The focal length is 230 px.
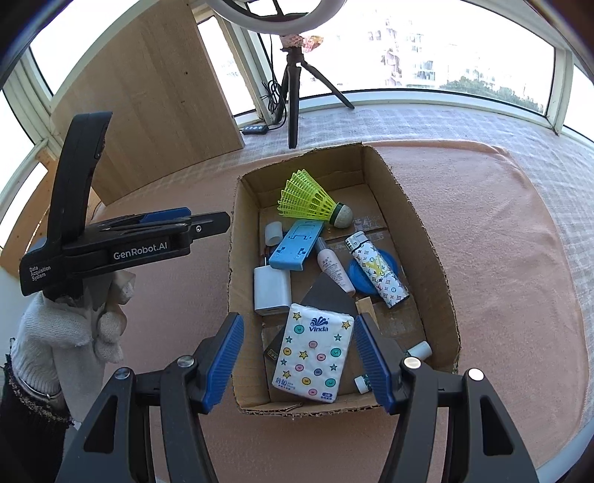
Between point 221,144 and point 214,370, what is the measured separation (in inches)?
18.40

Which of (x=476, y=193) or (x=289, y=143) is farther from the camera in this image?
(x=289, y=143)

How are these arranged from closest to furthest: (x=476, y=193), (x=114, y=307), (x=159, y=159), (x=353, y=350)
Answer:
(x=114, y=307)
(x=353, y=350)
(x=476, y=193)
(x=159, y=159)

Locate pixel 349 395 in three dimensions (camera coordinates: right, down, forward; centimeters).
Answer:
(4.4, 11.9, 16.9)

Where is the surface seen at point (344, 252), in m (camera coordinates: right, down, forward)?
(0.050, -0.005, 0.242)

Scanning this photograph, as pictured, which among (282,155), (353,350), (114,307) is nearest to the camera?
(114,307)

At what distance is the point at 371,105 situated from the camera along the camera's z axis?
0.414 meters

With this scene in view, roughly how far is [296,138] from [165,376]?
40.6cm

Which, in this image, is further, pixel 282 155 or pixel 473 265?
pixel 282 155

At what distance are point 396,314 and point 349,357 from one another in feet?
0.192

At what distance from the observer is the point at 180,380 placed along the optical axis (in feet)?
0.204

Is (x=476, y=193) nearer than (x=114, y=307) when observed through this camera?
No

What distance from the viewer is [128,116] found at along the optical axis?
13.40 inches

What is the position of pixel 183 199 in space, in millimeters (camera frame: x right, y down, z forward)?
(-221, -112, 394)

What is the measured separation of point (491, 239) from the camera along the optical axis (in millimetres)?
205

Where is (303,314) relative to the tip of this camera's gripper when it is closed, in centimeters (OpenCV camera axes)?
(0.4, 0.9, 5.1)

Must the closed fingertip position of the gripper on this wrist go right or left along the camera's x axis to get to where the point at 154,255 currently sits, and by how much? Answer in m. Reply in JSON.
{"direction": "left", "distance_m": 0.084}

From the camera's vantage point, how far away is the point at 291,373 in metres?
0.166

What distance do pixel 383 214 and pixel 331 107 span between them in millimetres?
343

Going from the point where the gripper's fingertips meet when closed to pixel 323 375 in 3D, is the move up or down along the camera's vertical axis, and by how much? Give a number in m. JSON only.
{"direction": "down", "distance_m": 0.054}

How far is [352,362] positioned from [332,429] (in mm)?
68

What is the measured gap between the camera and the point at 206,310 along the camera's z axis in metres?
0.258

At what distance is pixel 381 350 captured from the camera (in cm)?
8.0

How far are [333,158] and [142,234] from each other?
0.228 meters

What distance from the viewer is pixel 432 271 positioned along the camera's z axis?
0.532 feet

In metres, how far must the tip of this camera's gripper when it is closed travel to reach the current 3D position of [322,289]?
0.081

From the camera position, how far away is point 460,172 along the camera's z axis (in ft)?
0.865
